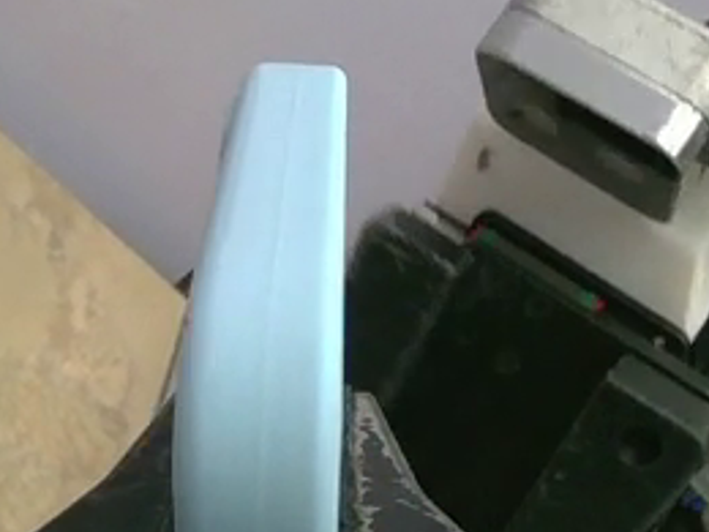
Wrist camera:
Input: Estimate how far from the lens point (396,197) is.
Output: Roughly 812 mm
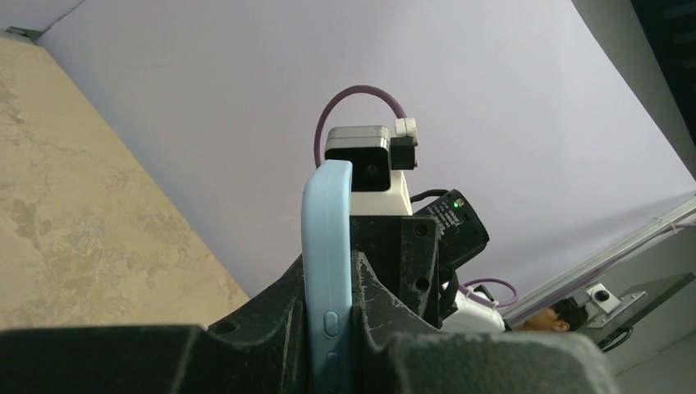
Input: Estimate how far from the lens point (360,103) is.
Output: Roughly 721 mm
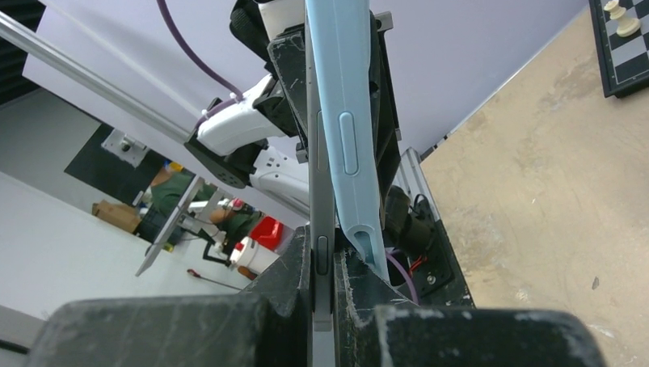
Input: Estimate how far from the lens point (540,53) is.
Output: Roughly 651 mm
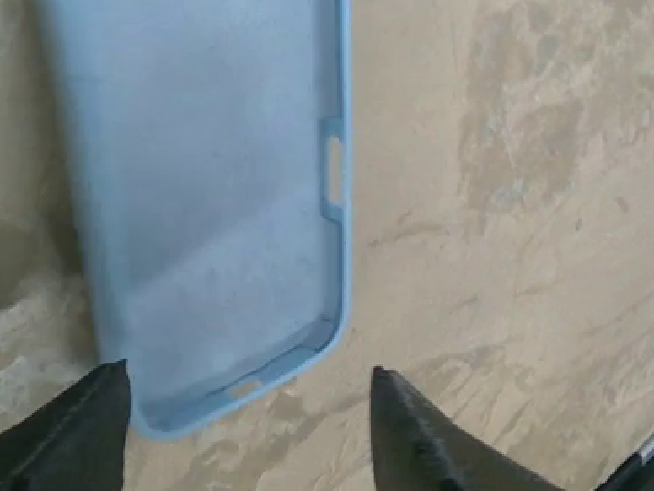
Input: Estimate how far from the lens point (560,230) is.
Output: Roughly 313 mm
